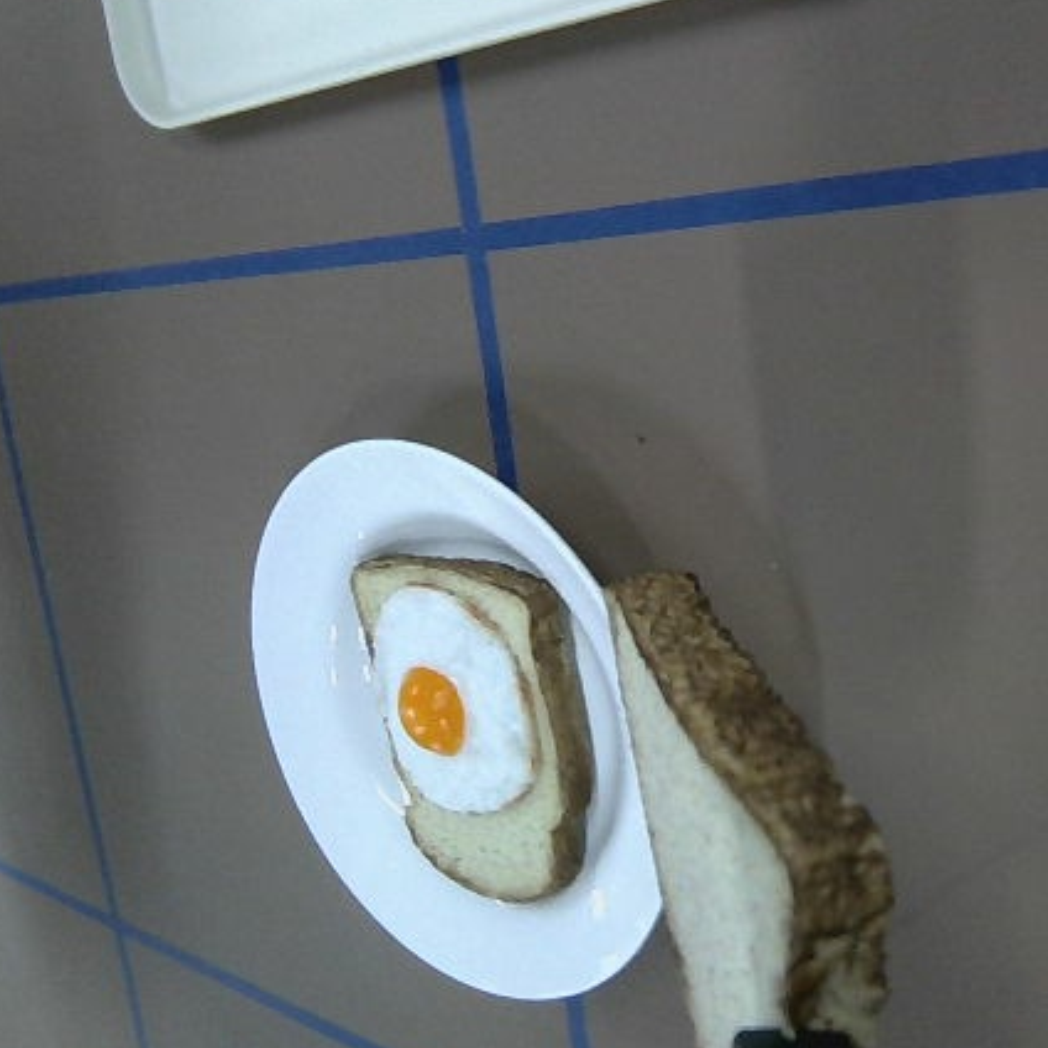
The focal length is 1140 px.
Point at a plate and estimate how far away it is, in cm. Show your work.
Pixel: (367, 500)
Edges: (393, 440), (496, 992)
Size in the image = √((496 - 393)² + (992 - 440)²) = 562 px
Actual size ≈ 22.5 cm
Depth = focal length · actual size / size in the image = 1140 · 22.5 / 562 = 45.6 cm
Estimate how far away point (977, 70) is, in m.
0.30
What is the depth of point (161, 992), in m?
0.69
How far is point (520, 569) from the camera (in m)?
0.42
